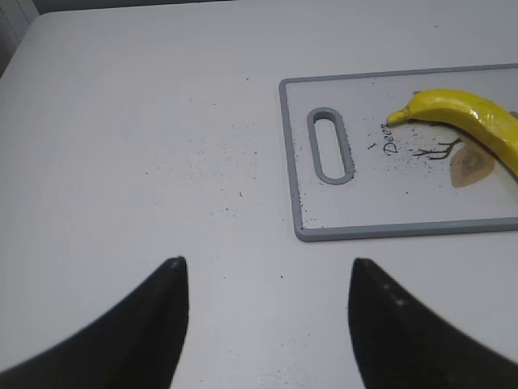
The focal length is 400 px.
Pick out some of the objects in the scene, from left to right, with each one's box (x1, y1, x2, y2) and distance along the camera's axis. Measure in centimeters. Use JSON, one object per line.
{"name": "gray cutting board", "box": [279, 64, 518, 241], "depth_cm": 39.5}
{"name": "yellow banana", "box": [387, 89, 518, 177], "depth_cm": 40.1}

